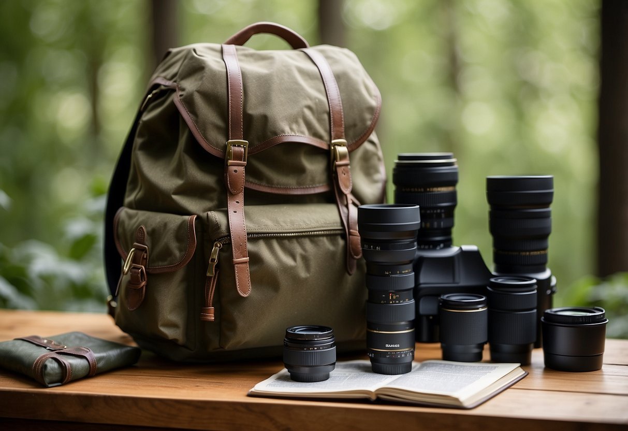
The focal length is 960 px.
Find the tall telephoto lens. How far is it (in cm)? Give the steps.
Pixel: (390, 283)
Edges: (388, 205), (391, 374)
Span in pixels = sqrt((391 - 388)^2 + (374 - 205)^2) = 169 px
Actual span ≈ 20.8 cm
Distance from the camera = focal length * actual span / span in pixels = 960 * 20.8 / 169 = 118.2 cm
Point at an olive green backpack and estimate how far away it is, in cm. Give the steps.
Pixel: (261, 166)
Edges: (188, 359), (301, 38)
Span in pixels = sqrt((301 - 188)^2 + (359 - 38)^2) = 340 px
Actual span ≈ 44.0 cm
Distance from the camera = focal length * actual span / span in pixels = 960 * 44.0 / 340 = 124.2 cm
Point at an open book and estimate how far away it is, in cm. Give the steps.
Pixel: (405, 385)
Edges: (248, 392), (525, 374)
Span in pixels = sqrt((525 - 248)^2 + (392 - 374)^2) = 278 px
Actual span ≈ 32.6 cm
Distance from the camera = focal length * actual span / span in pixels = 960 * 32.6 / 278 = 112.6 cm
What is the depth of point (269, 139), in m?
1.225
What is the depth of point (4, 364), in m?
1.222
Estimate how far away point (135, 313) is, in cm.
125.3
